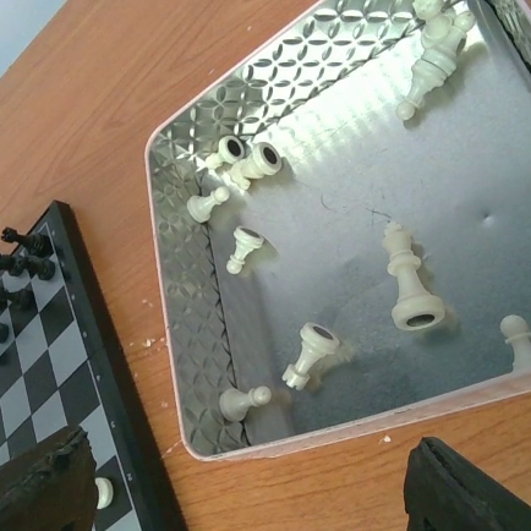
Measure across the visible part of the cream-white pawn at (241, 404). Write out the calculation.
Actual size ≈ 2.2 cm
Endpoints: (219, 405), (267, 403)
Size in pixels = √((267 - 219)² + (405 - 403)²) = 48 px
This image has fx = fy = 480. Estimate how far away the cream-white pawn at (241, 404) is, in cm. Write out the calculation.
Distance from the camera = focal length · actual size / size in pixels = 480 · 2.2 / 48 = 22.0 cm
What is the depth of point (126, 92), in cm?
36.7
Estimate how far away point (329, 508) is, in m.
0.203
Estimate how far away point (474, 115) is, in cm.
20.0
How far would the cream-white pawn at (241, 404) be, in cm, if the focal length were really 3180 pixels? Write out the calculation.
Distance from the camera = focal length · actual size / size in pixels = 3180 · 2.2 / 48 = 145.8 cm
